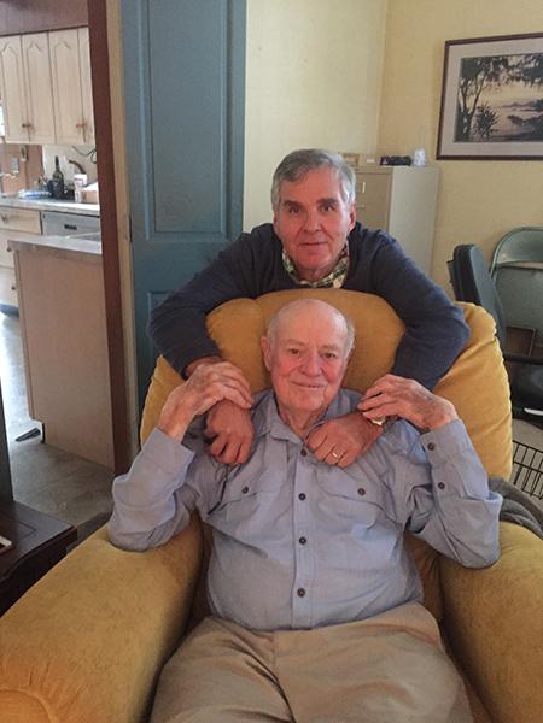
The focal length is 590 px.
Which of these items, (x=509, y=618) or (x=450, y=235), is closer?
(x=509, y=618)

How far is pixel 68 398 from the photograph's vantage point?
2.83 meters

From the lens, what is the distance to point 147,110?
2248 mm

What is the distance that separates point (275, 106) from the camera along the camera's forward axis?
273 cm

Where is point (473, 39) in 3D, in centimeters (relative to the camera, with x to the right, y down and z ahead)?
(115, -184, 333)

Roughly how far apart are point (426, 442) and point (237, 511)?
1.37 ft

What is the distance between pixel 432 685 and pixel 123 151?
2062mm

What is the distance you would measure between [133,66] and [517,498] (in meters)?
1.96

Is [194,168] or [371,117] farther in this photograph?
[371,117]

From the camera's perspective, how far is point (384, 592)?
119cm

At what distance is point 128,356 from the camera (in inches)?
98.9

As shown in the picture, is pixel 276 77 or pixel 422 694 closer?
pixel 422 694

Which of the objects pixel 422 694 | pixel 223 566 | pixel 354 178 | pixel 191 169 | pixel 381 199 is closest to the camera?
pixel 422 694

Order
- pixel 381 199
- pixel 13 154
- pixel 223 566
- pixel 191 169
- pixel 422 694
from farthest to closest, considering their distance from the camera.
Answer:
1. pixel 13 154
2. pixel 381 199
3. pixel 191 169
4. pixel 223 566
5. pixel 422 694

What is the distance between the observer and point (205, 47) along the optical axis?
2295 mm

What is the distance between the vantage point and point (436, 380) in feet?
4.42

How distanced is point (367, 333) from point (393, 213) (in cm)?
195

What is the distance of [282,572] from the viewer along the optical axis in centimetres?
116

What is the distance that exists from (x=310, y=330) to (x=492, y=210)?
2.73 meters

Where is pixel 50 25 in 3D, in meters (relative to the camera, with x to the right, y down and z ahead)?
(-1.70, -2.58, 4.49)

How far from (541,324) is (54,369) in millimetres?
2717

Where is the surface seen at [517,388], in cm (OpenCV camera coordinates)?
(95, 10, 226)

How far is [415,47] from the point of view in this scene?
11.5 feet
